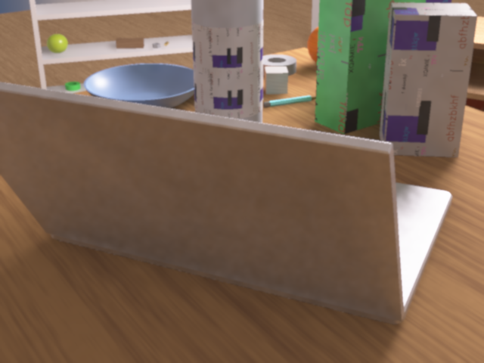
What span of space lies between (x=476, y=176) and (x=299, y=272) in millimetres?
354

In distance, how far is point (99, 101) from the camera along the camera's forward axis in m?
0.482

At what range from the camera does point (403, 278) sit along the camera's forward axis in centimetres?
62.3

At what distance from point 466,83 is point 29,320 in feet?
1.817

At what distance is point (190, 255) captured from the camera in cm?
62.5

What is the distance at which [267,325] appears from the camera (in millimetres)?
585

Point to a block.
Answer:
[276,80]

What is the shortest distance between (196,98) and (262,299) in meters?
0.367

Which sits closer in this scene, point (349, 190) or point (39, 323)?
point (349, 190)

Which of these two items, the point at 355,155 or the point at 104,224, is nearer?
the point at 355,155

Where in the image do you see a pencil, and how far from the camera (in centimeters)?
(288, 101), 105.3 centimeters

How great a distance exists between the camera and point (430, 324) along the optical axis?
22.99 inches

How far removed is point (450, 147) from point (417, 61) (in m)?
0.119

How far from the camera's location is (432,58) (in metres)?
0.831

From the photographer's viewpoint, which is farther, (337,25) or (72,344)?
(337,25)

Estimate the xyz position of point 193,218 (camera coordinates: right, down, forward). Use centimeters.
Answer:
(-3.8, 3.0, 56.4)

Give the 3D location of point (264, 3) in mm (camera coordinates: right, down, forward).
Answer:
(170, -1356, 5450)

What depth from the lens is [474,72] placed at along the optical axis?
6.717 feet

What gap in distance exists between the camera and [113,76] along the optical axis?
110.3cm
